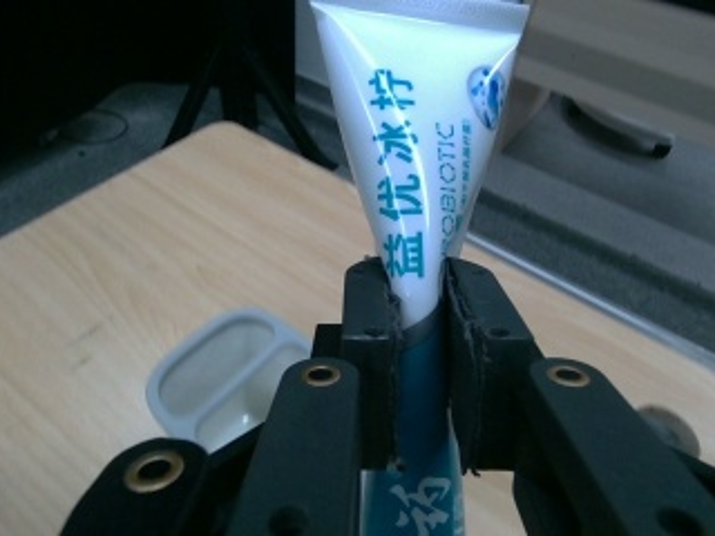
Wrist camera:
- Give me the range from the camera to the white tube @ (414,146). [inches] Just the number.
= 3.5
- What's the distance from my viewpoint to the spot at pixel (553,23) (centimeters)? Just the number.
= 114.8
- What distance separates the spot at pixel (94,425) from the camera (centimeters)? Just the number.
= 33.6
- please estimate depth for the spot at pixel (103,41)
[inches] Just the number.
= 54.5
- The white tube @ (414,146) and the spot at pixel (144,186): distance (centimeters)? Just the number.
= 47.4
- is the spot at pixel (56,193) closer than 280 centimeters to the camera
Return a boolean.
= true
